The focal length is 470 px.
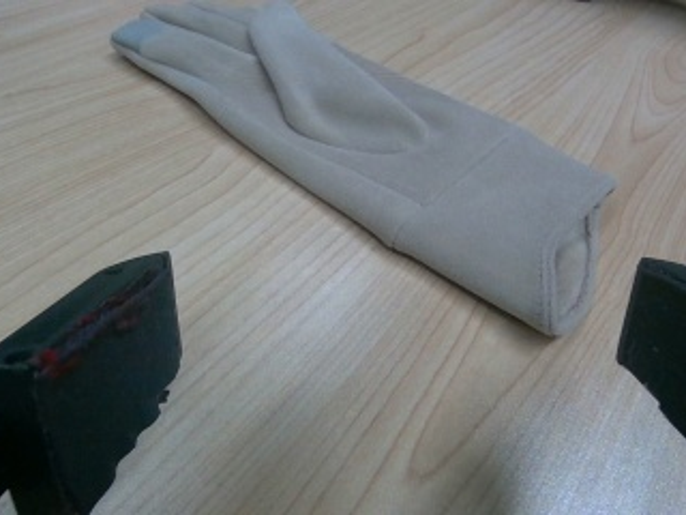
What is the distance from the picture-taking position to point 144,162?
0.183 metres

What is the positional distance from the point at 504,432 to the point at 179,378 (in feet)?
0.284

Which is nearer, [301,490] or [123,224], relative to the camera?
[301,490]

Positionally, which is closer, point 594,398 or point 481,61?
point 594,398

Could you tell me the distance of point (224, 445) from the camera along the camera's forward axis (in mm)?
114

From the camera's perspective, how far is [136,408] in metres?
0.073

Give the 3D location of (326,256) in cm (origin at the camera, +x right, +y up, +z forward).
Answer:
(-0.5, 0.0, 15.5)

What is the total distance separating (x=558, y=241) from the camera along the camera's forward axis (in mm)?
155

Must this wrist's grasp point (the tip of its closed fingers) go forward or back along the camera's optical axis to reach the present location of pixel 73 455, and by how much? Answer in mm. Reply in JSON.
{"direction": "back", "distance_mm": 53}

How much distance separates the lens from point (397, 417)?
120 mm

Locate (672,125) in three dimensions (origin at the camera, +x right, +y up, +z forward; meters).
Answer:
(0.161, 0.064, 0.221)

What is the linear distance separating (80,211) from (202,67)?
3.80 inches

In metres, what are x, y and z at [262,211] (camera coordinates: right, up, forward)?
(-0.029, 0.017, 0.168)

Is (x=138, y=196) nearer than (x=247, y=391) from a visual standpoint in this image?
No

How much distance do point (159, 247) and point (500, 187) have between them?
0.124 metres

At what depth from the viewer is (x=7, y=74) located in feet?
0.718

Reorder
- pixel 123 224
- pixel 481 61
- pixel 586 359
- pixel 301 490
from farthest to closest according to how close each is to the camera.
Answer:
1. pixel 481 61
2. pixel 123 224
3. pixel 586 359
4. pixel 301 490

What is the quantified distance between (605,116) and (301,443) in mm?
209

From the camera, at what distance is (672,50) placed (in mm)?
278

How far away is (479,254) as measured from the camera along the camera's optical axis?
15.3 centimetres

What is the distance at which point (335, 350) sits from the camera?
5.21 inches

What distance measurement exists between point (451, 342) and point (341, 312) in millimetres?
34

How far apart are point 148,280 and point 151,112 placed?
15.3 cm

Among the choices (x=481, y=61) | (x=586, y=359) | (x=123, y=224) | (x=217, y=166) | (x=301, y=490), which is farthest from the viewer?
(x=481, y=61)

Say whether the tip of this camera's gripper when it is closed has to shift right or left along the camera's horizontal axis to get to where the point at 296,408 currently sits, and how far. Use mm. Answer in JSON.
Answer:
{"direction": "left", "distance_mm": 25}

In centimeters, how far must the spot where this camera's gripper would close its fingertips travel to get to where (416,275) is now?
4.0

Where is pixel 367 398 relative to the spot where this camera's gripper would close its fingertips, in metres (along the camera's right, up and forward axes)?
(-0.006, -0.030, 0.010)
